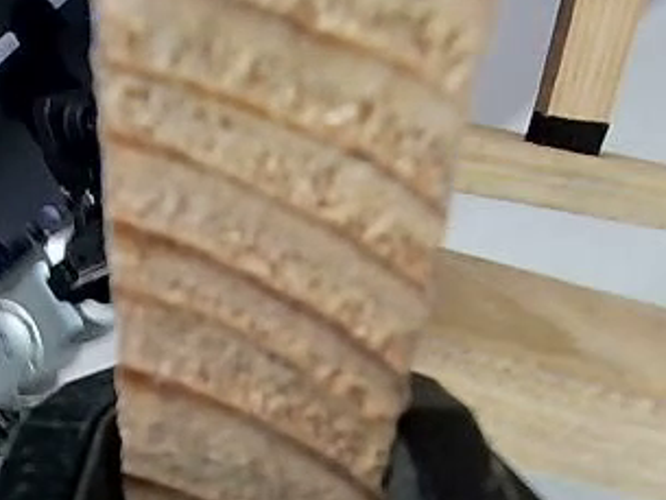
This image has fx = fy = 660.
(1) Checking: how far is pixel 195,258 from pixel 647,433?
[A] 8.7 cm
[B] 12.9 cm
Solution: A
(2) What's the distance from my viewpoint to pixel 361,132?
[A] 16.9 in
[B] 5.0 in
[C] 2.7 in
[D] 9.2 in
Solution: C
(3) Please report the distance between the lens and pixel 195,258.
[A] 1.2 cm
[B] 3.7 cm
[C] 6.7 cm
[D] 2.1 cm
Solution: C
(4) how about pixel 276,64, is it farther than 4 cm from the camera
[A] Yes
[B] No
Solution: A
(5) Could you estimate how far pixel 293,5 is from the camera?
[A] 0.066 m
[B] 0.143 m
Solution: A
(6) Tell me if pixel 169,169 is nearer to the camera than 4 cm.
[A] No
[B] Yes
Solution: A
